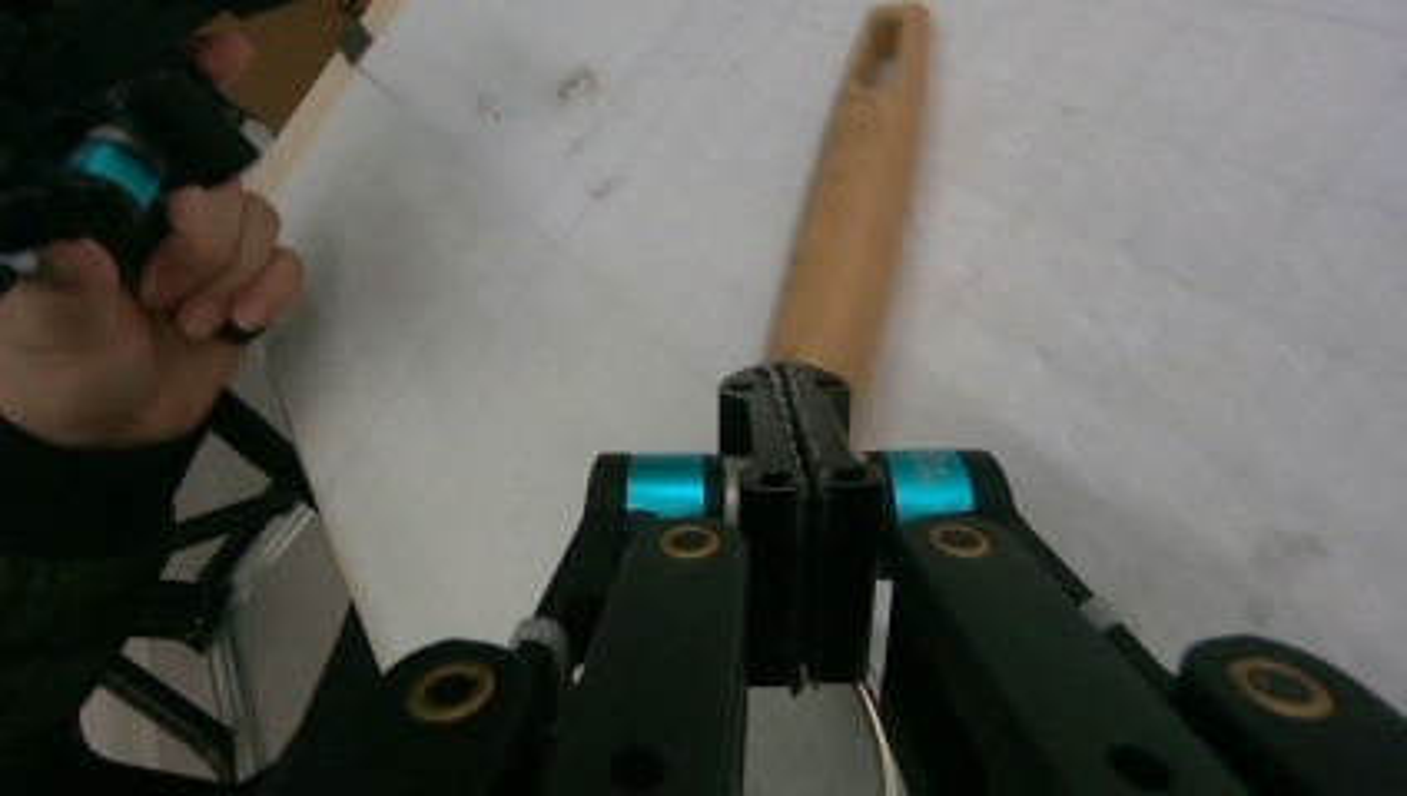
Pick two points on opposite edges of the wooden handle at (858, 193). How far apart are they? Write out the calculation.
Actual span ≈ 2.2 cm
Endpoints: (814, 182), (907, 205)
Apparent span = sqrt((907 - 814)^2 + (205 - 182)^2) = 96 px
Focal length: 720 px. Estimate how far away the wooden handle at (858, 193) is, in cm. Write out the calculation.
Distance = focal length * actual span / apparent span = 720 * 2.2 / 96 = 16.5 cm
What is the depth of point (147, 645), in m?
1.496
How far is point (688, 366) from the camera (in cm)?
18.3
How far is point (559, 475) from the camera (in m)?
0.194
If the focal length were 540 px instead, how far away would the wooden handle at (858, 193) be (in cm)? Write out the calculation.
Distance = focal length * actual span / apparent span = 540 * 2.2 / 96 = 12.4 cm
